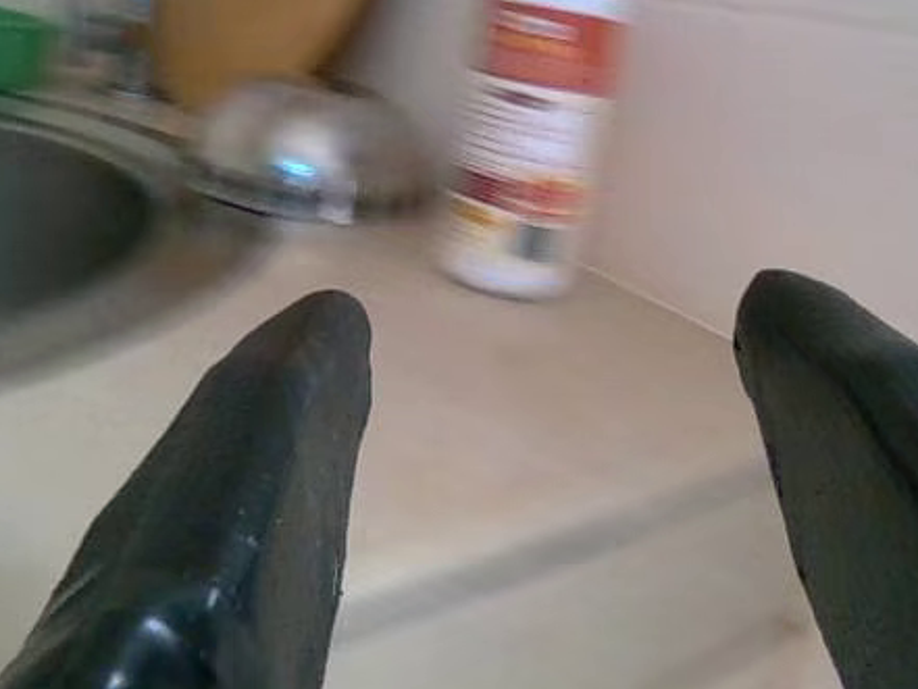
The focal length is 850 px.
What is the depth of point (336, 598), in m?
0.08
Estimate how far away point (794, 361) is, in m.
0.09
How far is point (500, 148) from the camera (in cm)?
31.3
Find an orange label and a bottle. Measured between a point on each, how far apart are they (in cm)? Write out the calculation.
Orange label: pixel (546, 46), depth ≈ 30.0 cm
Bottle: pixel (554, 5), depth ≈ 29.8 cm
Offset in the image plane ≈ 1.4 cm
Depth offset = 30.0 − 29.8 = 0.2 cm
Distance = √(offset in the image plane² + depth offset²) = √(1.4² + 0.2²) = 1.4 cm
